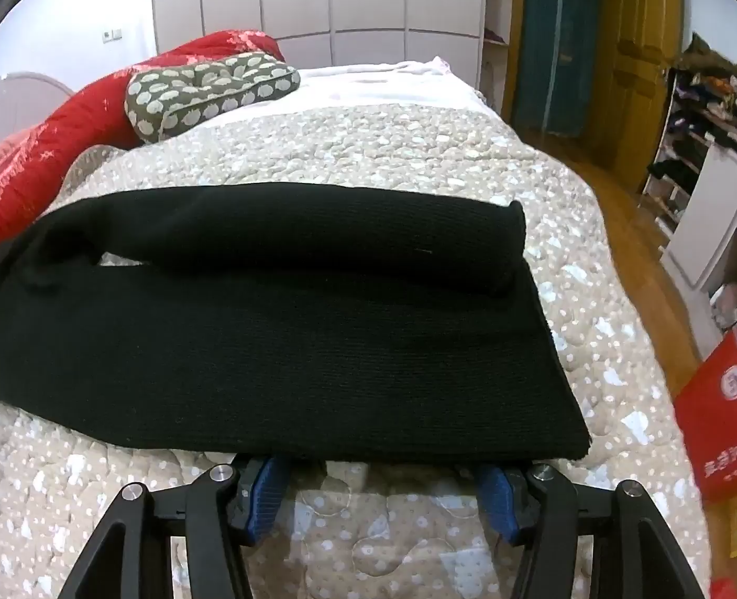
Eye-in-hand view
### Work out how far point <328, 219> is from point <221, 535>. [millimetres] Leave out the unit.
113

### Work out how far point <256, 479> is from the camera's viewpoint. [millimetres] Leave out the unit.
74

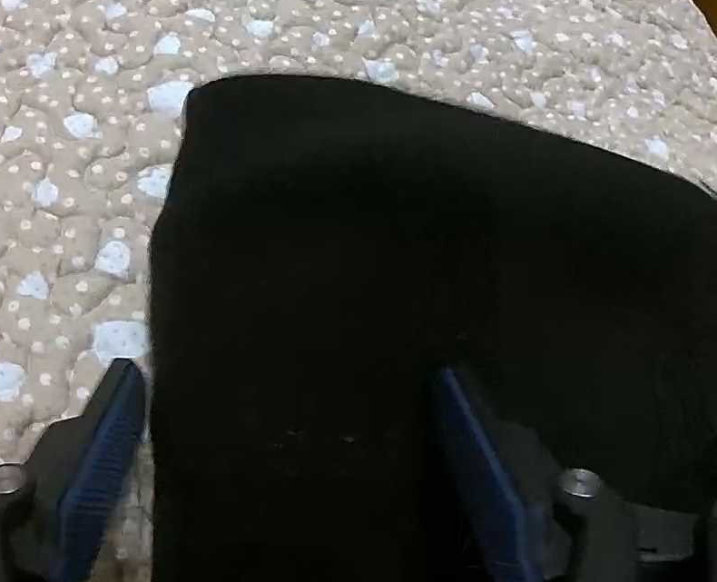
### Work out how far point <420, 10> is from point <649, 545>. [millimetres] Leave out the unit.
255

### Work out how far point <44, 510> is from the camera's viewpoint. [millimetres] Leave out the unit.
69

